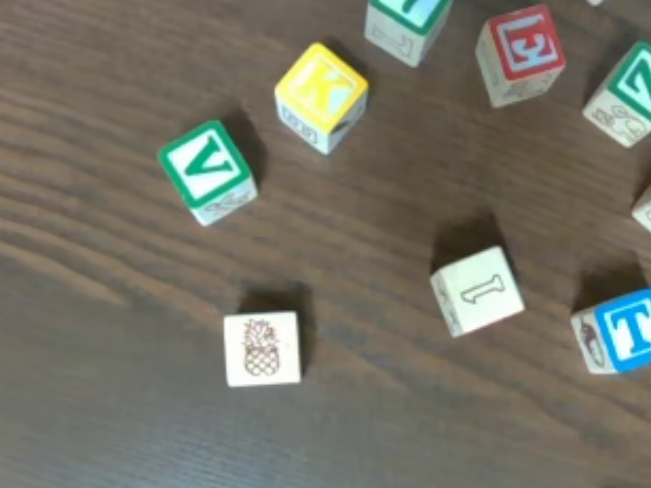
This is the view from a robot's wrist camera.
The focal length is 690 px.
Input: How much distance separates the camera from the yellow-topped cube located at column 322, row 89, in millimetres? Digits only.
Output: 296
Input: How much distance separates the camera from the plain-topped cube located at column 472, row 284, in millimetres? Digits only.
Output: 297
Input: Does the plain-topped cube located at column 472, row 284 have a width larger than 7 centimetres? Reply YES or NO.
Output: NO
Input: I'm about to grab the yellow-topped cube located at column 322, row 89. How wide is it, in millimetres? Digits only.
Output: 34
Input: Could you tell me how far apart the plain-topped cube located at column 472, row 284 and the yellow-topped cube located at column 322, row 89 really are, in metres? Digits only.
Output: 0.106
